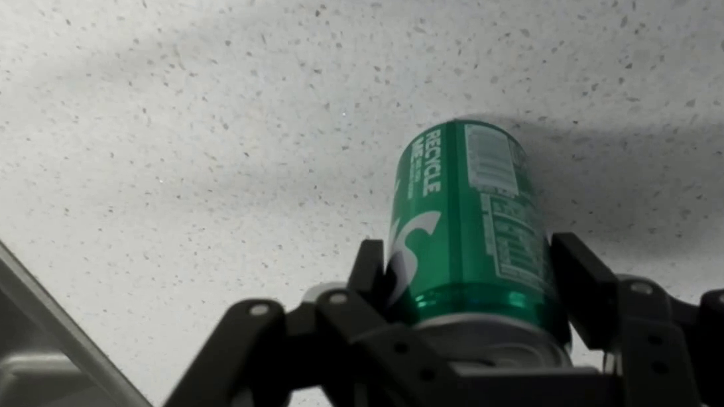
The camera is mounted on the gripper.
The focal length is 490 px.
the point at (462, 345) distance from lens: 0.127 m
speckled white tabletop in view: yes
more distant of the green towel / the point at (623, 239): not visible
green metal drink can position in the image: (472, 214)
